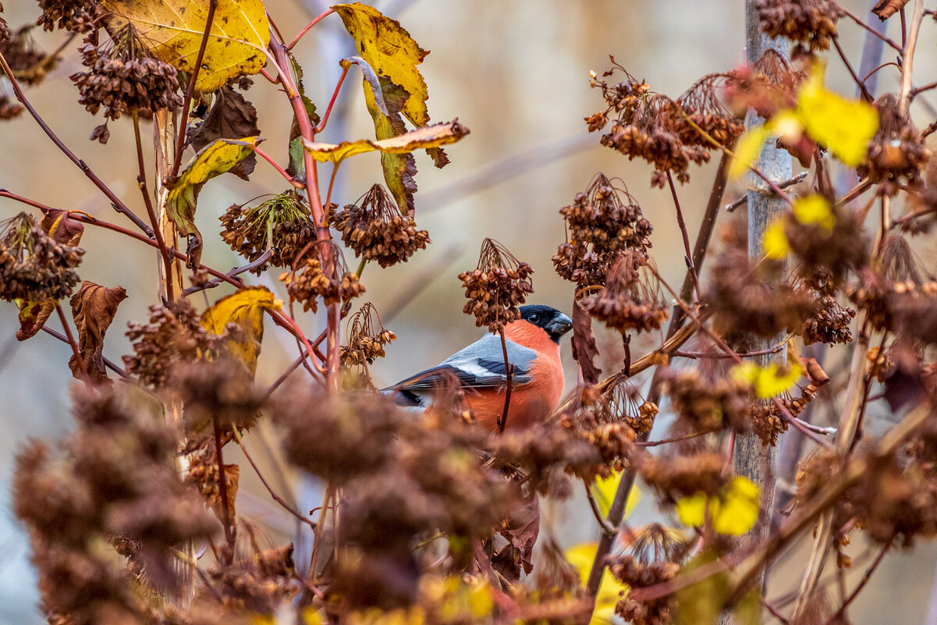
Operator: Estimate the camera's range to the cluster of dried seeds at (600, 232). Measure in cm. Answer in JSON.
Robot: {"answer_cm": 84.5}
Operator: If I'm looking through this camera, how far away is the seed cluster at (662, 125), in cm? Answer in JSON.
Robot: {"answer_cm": 80.1}
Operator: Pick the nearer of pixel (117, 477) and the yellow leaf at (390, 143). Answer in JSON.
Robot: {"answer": "pixel (117, 477)"}
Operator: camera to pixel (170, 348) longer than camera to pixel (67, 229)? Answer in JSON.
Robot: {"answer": false}
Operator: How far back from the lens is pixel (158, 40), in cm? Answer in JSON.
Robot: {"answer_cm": 82.5}
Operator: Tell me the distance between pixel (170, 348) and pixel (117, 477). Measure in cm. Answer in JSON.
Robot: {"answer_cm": 11.1}
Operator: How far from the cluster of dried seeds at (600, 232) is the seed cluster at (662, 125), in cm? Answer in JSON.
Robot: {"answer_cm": 8.6}
